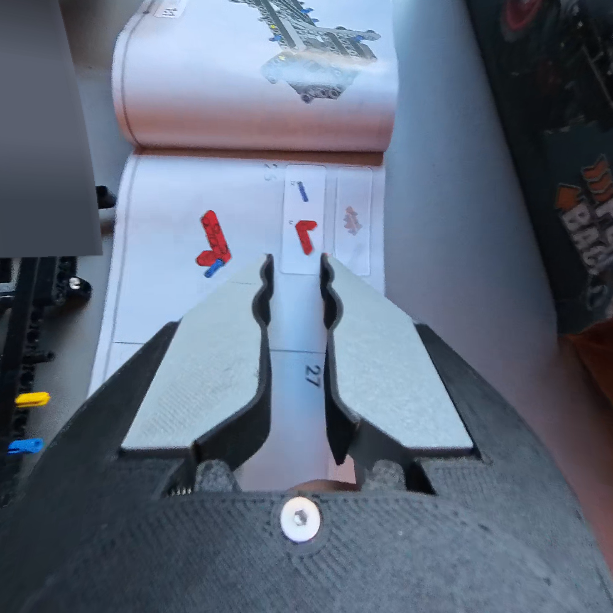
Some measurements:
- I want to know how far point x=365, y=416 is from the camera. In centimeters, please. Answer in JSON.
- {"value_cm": 7.1}
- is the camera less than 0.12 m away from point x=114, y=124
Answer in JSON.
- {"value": false}
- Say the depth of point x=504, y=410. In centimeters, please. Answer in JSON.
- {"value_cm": 7.3}
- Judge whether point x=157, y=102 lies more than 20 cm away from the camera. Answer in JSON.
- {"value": false}
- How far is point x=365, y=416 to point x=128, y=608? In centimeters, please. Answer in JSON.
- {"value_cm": 4.6}
